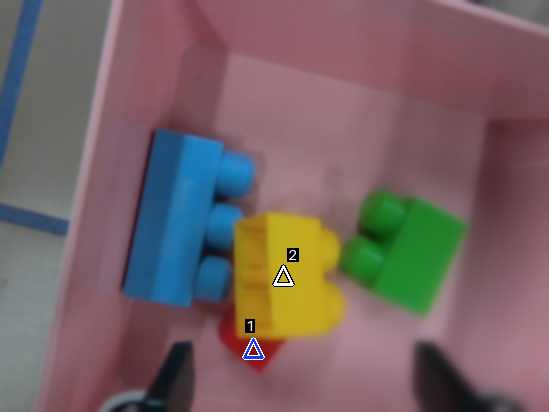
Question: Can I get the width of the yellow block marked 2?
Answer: 43 mm.

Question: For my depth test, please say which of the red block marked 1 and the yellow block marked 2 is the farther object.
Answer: The red block.

